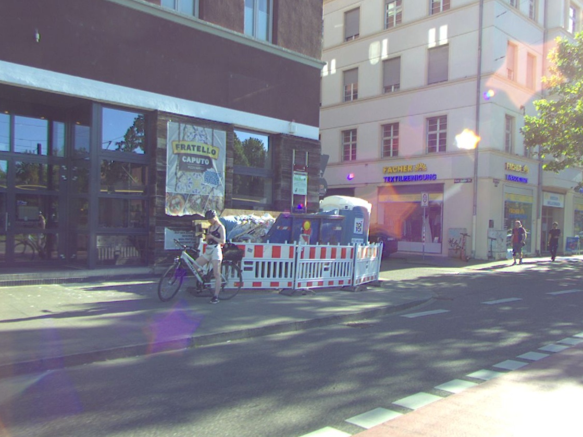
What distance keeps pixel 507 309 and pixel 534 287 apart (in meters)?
4.08

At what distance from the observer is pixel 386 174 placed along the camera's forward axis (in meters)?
28.7

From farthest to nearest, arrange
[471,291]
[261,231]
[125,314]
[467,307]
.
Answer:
[471,291] > [261,231] > [467,307] > [125,314]

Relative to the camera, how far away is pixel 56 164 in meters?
12.6

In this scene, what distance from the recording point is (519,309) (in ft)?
34.6

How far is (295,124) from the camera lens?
15.3m

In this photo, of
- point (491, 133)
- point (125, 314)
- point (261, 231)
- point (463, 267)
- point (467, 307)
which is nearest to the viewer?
point (125, 314)

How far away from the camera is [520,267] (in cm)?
2120

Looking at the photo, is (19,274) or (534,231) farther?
(534,231)

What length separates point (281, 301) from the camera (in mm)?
9659

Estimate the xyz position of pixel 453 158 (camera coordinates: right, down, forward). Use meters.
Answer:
(7.79, -2.83, 26.17)

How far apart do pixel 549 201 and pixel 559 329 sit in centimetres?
2355

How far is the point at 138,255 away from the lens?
14185 mm

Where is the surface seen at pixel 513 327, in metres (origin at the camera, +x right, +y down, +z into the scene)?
(3.55, 1.69, 8.66)

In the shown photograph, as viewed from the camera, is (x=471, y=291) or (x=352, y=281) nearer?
(x=352, y=281)

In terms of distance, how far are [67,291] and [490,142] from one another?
21069 mm

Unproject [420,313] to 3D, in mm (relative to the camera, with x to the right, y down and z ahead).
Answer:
(2388, 1719, 9934)

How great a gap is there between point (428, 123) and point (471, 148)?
108 inches

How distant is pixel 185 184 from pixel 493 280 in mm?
9328

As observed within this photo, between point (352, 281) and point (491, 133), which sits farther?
point (491, 133)

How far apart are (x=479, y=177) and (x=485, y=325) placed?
17625mm

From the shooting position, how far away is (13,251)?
44.6 ft

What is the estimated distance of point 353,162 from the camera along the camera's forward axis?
3034 cm
